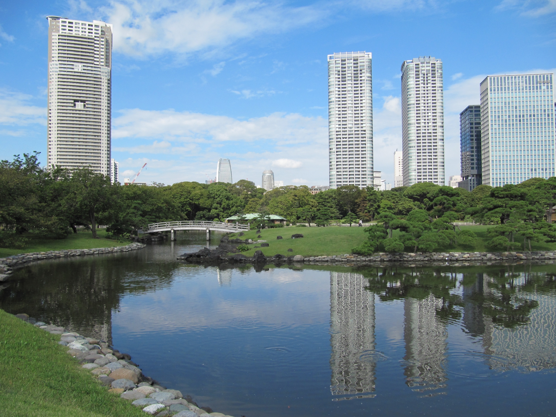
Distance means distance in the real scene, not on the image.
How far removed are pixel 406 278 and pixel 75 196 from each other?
110 ft

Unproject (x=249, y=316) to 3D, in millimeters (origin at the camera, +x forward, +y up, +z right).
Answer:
(15406, -4548, -1196)

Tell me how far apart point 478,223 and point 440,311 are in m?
40.8

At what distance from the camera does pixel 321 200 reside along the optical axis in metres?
69.1

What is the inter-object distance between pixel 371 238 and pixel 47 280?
2471 cm

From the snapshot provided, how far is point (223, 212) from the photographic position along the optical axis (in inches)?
3014

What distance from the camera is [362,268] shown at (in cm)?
2906

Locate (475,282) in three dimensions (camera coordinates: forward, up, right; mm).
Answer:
(22891, -4594, 12335)

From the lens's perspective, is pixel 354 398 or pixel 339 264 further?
pixel 339 264

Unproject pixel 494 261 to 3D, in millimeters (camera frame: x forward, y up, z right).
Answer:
(31844, -4597, 18791)

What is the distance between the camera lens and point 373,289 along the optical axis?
21.1 m

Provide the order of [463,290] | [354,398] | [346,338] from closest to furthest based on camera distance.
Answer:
[354,398] → [346,338] → [463,290]

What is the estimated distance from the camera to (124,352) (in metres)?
11.6

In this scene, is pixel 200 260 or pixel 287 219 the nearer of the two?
pixel 200 260

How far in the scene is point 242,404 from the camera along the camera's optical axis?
848cm

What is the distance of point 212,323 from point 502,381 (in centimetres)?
972

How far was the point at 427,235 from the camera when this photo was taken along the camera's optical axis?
31.0 metres

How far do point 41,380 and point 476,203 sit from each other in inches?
2744

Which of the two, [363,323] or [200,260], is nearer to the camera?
[363,323]

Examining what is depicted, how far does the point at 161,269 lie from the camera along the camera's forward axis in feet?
92.5

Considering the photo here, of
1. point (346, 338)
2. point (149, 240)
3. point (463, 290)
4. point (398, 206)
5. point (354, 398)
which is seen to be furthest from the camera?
point (398, 206)

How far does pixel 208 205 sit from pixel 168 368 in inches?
2655

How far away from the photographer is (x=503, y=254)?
32.8m
